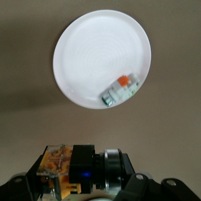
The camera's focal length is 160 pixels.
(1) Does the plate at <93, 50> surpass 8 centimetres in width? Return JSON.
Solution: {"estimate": true}
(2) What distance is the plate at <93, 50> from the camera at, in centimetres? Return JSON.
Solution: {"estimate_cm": 30}
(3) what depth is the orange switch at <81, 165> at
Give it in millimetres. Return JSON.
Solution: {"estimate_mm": 119}
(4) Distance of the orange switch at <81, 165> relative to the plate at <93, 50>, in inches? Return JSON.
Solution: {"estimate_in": 9}
